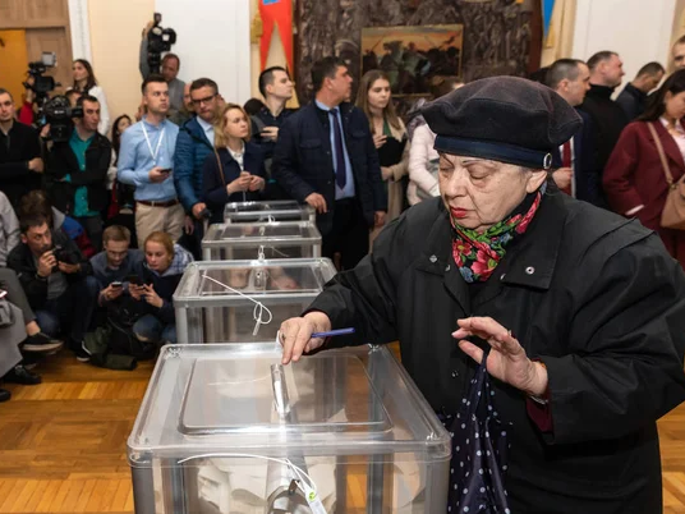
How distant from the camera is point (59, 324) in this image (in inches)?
138

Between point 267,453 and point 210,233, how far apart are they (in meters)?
1.66

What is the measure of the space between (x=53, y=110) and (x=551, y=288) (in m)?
3.64

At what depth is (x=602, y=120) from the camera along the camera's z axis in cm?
372

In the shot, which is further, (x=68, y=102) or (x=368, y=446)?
(x=68, y=102)

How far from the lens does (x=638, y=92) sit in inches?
168

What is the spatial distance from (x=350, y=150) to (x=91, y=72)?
9.95 feet

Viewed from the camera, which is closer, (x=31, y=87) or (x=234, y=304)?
(x=234, y=304)

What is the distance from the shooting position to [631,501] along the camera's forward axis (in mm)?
1075

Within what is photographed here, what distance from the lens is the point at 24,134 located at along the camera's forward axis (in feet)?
12.7

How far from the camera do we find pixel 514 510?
1.12m

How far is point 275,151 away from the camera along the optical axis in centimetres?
337

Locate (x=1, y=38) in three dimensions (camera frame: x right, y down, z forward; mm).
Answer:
(-3556, -2275, 6534)

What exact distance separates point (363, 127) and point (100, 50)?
378cm

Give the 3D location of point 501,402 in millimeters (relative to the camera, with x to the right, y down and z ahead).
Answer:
(260, 237, 1030)

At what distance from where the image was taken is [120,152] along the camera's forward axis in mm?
3794

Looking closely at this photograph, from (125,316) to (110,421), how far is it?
81cm

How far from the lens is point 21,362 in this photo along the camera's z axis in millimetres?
3272

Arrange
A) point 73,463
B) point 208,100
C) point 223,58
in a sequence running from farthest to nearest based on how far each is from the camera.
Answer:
1. point 223,58
2. point 208,100
3. point 73,463

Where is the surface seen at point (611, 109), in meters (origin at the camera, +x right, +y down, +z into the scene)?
(1.62, -0.89, 3.80)

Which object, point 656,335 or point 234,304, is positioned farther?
point 234,304

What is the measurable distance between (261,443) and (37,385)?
278 centimetres

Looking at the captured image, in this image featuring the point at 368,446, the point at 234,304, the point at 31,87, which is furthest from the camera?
the point at 31,87
